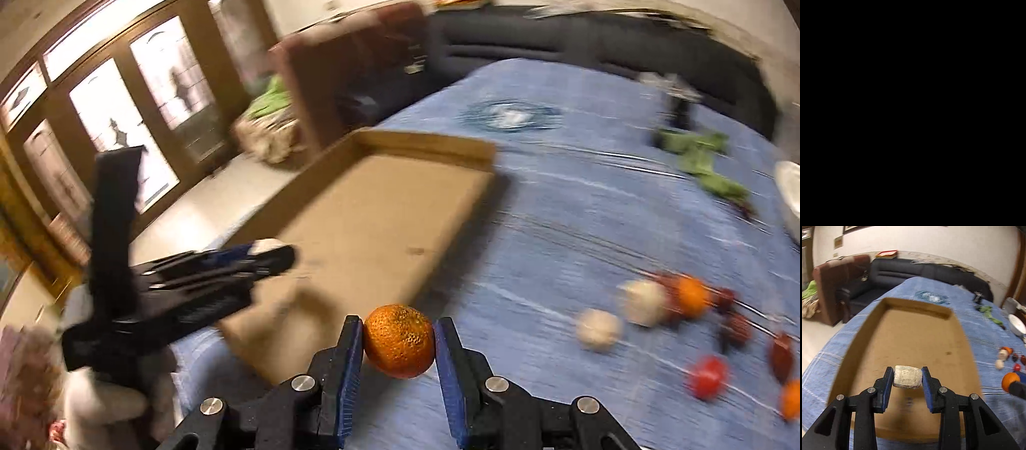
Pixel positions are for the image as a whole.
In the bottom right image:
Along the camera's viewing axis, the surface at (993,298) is 44.9 inches out.
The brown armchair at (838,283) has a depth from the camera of 37.9 inches.
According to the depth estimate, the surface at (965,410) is 2.4 inches from the camera.
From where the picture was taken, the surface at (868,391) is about 2.8 inches away.
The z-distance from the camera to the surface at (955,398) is 2.6 inches.
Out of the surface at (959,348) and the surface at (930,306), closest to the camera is the surface at (959,348).
